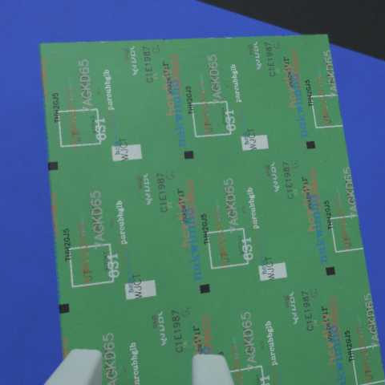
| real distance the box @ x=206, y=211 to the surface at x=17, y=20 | 174 millimeters. |
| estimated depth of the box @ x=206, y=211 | 153 millimeters. |
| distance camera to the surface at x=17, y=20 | 214 millimeters. |
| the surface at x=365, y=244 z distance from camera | 241 millimeters. |
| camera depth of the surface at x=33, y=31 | 215 millimeters. |
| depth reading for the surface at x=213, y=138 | 158 millimeters. |
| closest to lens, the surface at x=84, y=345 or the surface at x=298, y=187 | The surface at x=84, y=345. |
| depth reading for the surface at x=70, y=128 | 146 millimeters. |
